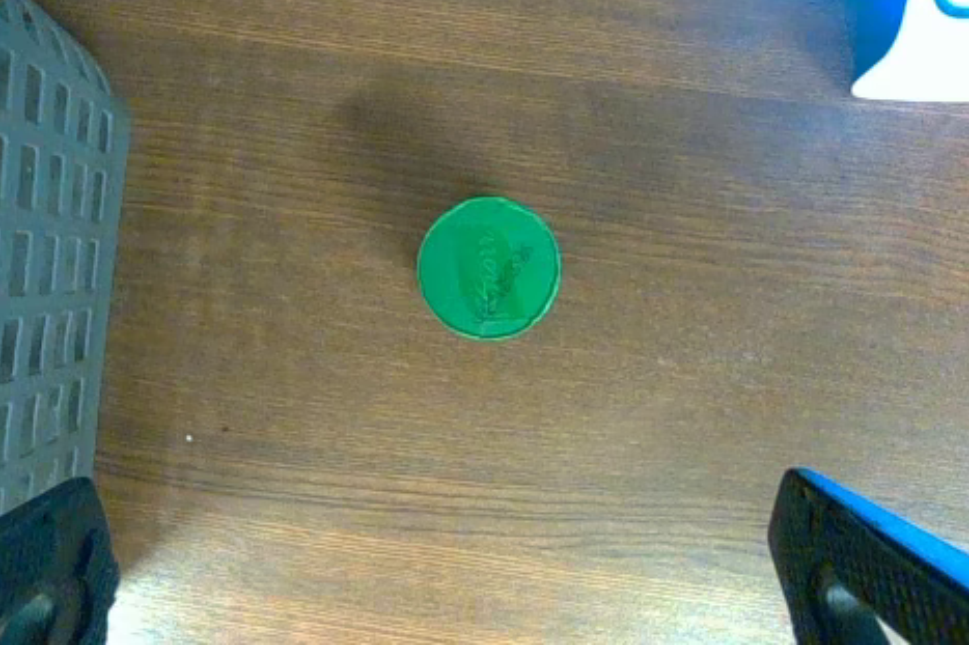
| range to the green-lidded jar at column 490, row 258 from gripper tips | 0.220 m. |
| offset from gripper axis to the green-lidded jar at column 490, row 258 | 0.022 m to the right; 0.058 m down. |
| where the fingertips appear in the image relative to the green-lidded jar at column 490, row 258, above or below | Below. |
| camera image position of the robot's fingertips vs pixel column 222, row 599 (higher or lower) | Higher. |
